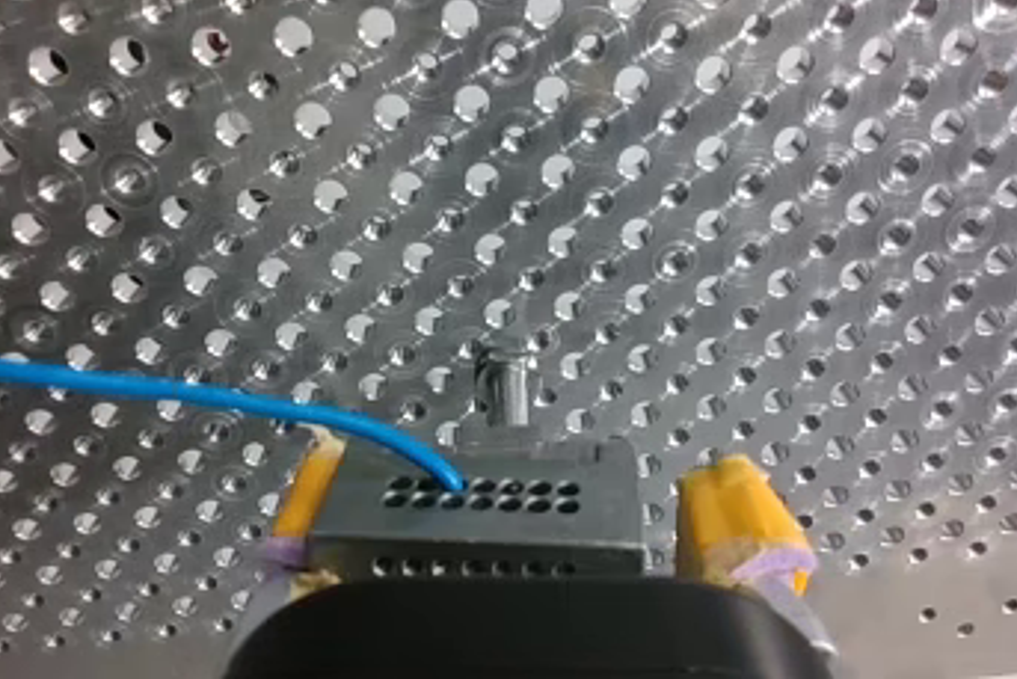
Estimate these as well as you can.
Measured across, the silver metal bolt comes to 1.7 cm.
